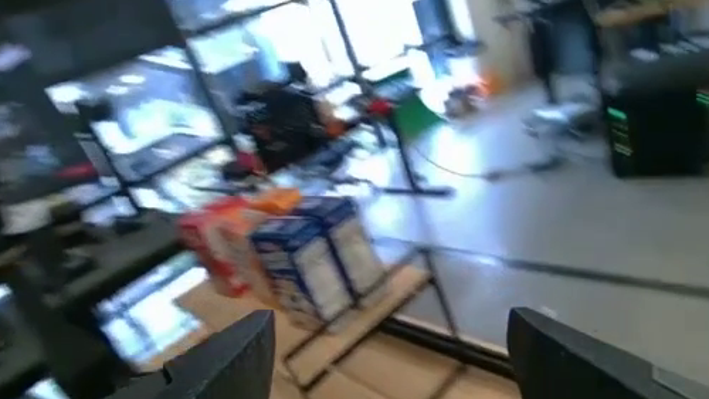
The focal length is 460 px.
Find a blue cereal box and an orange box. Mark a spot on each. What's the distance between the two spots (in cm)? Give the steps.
Blue cereal box: pixel (289, 242), depth ~ 44.3 cm
Orange box: pixel (200, 223), depth ~ 61.7 cm
Offset in the image plane ~ 14.7 cm
Depth offset = 61.7 - 44.3 = 17.4 cm
Total distance = sqrt(offset in the image plane**2 + depth offset**2) = sqrt(14.7**2 + 17.4**2) = 22.8 cm
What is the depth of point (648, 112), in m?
2.459
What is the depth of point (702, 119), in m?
2.320
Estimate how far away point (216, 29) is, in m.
3.603
